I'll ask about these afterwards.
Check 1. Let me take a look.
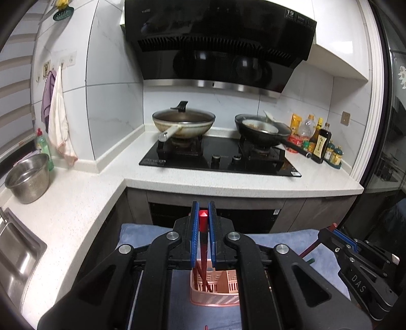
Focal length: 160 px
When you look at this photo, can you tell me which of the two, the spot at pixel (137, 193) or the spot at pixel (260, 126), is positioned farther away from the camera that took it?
I think the spot at pixel (260, 126).

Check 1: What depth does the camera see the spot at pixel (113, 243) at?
That's 0.456 m.

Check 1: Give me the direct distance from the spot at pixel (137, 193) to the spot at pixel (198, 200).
It comes to 0.254 m.

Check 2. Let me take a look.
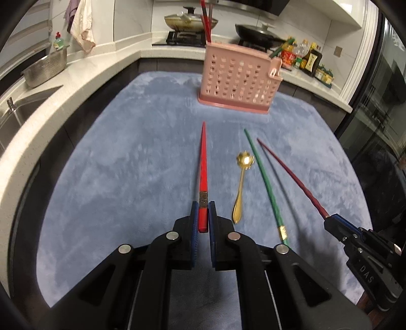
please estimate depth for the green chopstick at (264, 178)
Roughly 0.241 m.

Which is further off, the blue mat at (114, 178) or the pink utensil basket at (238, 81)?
The pink utensil basket, it's more distant.

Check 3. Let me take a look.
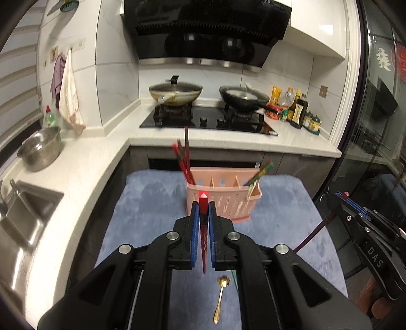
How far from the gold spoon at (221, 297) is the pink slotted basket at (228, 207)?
Straight line: 0.225 m.

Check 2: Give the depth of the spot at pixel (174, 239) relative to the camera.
Close to 0.072 m.

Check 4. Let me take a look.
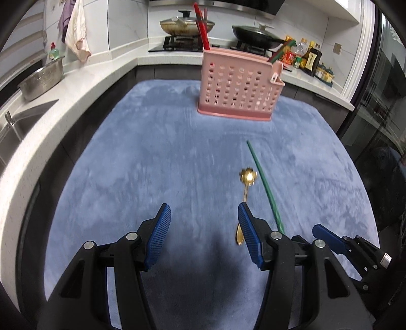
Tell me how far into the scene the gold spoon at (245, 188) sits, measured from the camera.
It's about 0.232 m away.

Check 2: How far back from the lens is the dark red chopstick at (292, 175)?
0.243 m.

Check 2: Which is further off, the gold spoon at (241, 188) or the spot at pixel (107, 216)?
The gold spoon at (241, 188) is more distant.

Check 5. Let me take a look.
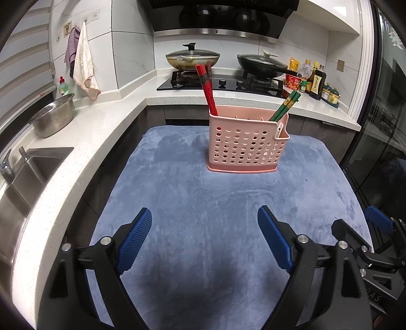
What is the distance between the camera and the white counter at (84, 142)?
0.376 m from the camera.

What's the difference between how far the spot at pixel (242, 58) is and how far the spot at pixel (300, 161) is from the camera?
by 0.322 m

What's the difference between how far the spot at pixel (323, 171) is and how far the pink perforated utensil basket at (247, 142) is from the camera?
By about 0.066 m.

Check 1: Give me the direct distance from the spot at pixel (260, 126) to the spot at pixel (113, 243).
0.953 m or so.

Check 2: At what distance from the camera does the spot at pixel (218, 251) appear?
Roughly 0.068 m.

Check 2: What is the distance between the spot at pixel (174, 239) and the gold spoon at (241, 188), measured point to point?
Best guess: 0.168 m.

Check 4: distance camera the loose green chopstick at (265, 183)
Approximately 0.239 m.

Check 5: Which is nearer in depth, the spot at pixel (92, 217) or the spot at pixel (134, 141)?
It looks like the spot at pixel (92, 217) is nearer.

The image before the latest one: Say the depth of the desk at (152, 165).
About 0.243 m.

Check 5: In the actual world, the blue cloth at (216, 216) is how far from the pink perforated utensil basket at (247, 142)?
Around 0.165 m, point to point.

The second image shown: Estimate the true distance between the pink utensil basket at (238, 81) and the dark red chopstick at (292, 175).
roughly 0.224 m

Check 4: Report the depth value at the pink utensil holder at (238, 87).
Estimated at 0.292 m.

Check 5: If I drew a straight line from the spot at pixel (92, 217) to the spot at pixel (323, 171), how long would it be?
Best guess: 0.700 m.

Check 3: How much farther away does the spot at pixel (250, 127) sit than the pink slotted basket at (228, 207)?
0.483 m, approximately.

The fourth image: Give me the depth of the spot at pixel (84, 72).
I'd say 0.425 m.

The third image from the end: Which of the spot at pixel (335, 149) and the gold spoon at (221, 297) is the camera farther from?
the spot at pixel (335, 149)

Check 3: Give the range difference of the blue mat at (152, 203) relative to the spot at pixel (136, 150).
That's about -0.268 m.

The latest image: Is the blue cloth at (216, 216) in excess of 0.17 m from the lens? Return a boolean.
True

